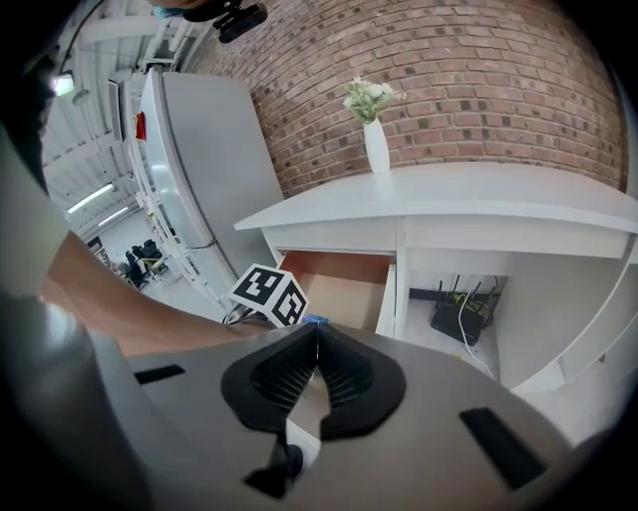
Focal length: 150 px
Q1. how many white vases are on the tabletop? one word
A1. One

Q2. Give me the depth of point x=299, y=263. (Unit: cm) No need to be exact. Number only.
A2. 43

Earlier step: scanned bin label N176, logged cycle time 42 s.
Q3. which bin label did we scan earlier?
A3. The bin label scanned earlier was N176.

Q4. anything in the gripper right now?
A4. No object is clearly visible between the gripper's fingers.

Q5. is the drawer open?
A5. Yes, it's open.

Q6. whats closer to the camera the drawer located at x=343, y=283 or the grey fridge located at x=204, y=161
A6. drawer

